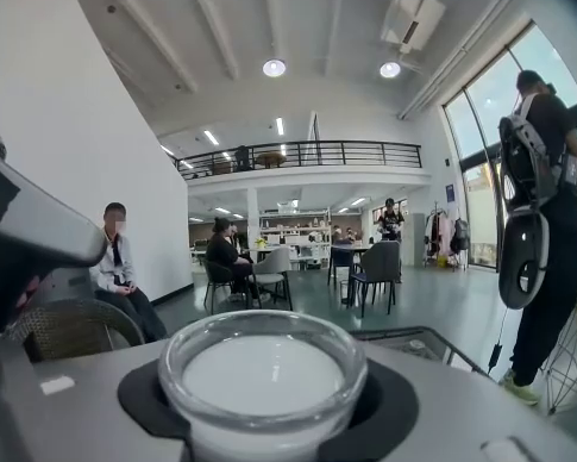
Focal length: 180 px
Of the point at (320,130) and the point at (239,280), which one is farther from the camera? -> From the camera's viewpoint, the farther of the point at (239,280) and the point at (320,130) is the point at (320,130).
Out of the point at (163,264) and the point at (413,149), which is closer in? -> Of the point at (163,264) and the point at (413,149), nearest the camera position is the point at (163,264).
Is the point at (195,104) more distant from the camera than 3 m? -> yes
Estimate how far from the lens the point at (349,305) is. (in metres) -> In this image, the depth of the point at (349,305) is roughly 2.04 m.
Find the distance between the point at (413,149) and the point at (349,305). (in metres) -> The point at (413,149) and the point at (349,305) sit about 5.35 m from each other.
